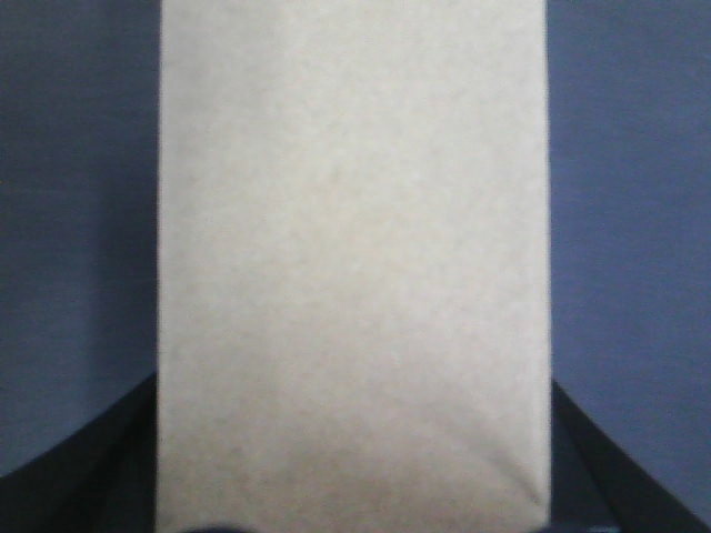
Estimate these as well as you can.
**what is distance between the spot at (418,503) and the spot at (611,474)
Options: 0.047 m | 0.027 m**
0.027 m

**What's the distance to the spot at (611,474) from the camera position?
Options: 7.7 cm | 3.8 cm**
7.7 cm

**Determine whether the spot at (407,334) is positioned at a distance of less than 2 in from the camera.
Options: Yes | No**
No

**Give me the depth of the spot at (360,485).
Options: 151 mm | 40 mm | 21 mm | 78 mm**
78 mm

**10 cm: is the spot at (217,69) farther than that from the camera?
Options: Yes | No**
No

